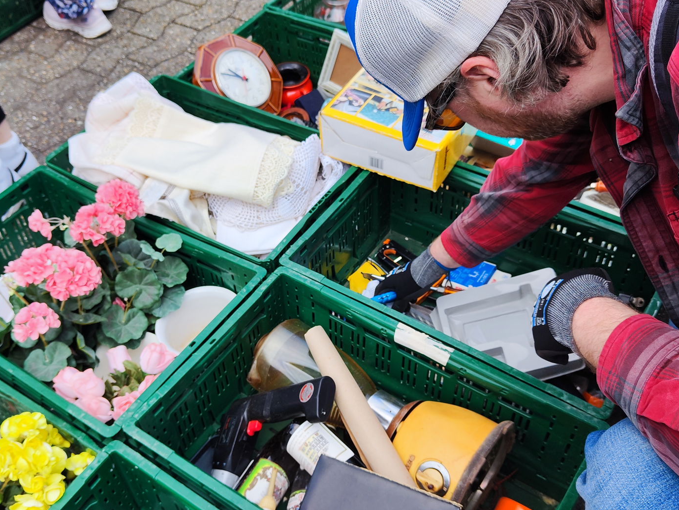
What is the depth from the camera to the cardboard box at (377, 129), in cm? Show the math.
Opposite edges: (325, 104), (451, 169)
True span parallel to the image plane ≈ 29.8 cm
Span in the image = sqrt((451 - 325)^2 + (169 - 104)^2) = 142 px
Focal length ≈ 730 px
Distance = focal length * true span / span in the image = 730 * 29.8 / 142 = 153.2 cm
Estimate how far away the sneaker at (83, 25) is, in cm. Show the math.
Opposite edges: (43, 17), (111, 25)
True span parallel to the image plane ≈ 22.8 cm
Span in the image = sqrt((111 - 43)^2 + (25 - 17)^2) = 68 px
Distance = focal length * true span / span in the image = 730 * 22.8 / 68 = 244.8 cm
